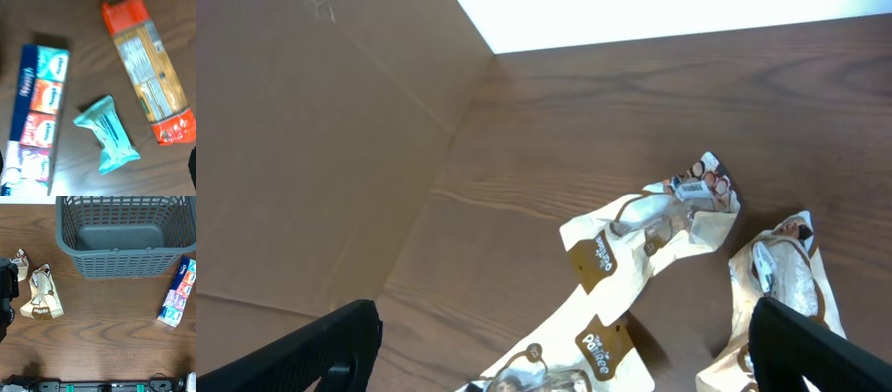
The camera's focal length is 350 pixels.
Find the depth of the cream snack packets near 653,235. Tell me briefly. Close to 409mm.
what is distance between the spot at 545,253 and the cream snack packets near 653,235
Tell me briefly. Straight line: 164mm.
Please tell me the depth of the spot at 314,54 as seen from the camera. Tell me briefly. It's roughly 492mm from the lens.
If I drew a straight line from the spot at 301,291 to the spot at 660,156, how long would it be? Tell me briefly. Approximately 553mm.
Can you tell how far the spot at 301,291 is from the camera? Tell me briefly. I'd estimate 507mm.
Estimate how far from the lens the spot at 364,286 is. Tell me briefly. Depth: 587mm.
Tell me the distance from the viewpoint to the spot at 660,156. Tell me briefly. Its depth is about 500mm.
